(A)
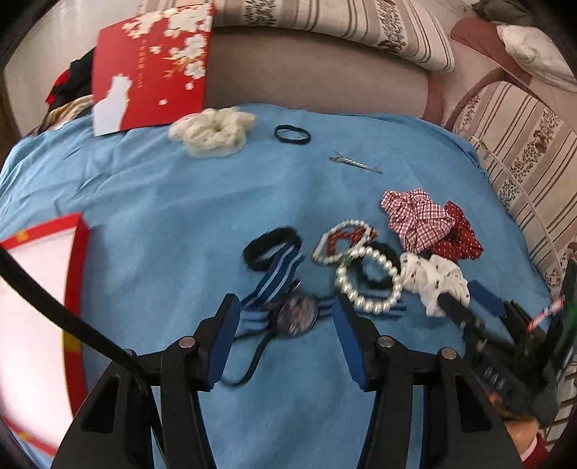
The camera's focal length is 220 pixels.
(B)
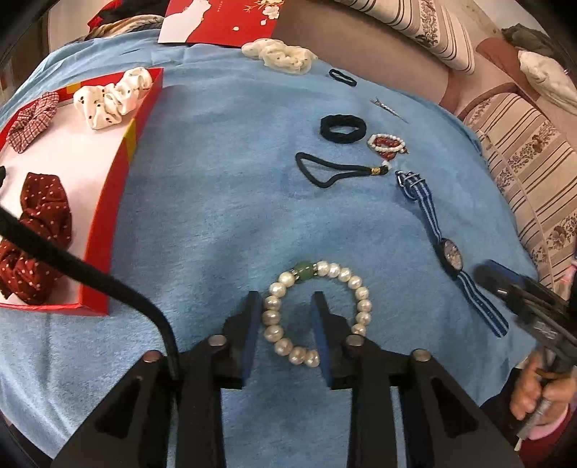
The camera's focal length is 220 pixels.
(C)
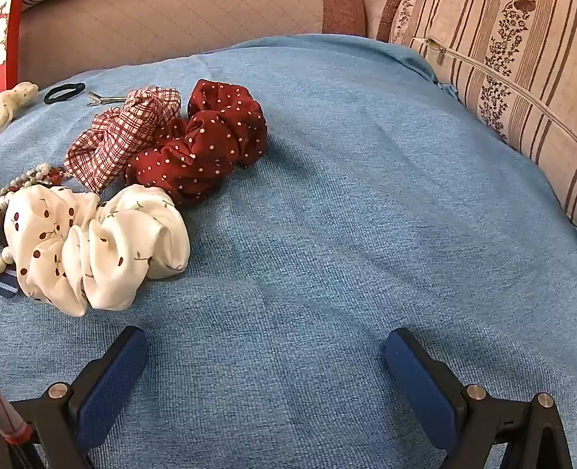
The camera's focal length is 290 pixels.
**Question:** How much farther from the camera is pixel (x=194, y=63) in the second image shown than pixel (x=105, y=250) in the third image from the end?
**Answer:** 52 millimeters

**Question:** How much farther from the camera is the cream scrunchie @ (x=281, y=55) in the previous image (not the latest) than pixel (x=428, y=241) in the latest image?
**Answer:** 122 millimeters

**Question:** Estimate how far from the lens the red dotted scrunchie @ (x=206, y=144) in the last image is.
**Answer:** ~118 millimeters

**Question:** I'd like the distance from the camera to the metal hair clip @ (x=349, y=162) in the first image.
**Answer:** ~302 millimeters

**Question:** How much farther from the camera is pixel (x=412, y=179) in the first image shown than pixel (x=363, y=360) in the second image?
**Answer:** 241 millimeters

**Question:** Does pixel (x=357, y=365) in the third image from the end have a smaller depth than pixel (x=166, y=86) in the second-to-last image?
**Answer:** Yes

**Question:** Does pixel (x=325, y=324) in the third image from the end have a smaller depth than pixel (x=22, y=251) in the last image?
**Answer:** No

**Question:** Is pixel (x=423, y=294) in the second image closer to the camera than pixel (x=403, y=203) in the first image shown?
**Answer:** Yes

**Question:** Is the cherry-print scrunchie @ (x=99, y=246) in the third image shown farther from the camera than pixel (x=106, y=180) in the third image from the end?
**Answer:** No

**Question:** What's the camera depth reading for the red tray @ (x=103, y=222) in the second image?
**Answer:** ~94 millimeters

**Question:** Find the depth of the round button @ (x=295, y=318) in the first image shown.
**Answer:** ~165 millimeters

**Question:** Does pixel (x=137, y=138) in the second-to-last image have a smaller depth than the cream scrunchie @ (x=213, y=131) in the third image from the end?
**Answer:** Yes

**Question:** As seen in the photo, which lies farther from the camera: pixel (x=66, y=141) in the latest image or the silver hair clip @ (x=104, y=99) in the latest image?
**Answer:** The silver hair clip @ (x=104, y=99) in the latest image

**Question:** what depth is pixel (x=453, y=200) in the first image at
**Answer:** ~301 millimeters

